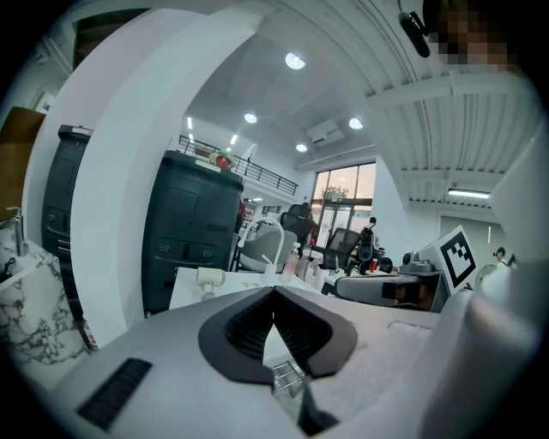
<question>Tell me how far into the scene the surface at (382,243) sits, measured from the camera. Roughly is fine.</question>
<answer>361 centimeters</answer>
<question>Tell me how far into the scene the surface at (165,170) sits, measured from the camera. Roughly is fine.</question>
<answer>52 centimeters</answer>
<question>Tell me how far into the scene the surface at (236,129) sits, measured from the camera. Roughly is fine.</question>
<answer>505 centimeters</answer>
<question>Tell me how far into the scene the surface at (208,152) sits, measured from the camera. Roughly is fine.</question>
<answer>510 centimeters</answer>
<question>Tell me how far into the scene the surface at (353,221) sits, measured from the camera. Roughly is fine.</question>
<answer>501 centimeters</answer>
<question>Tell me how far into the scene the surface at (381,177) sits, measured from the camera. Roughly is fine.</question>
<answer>395 centimeters</answer>
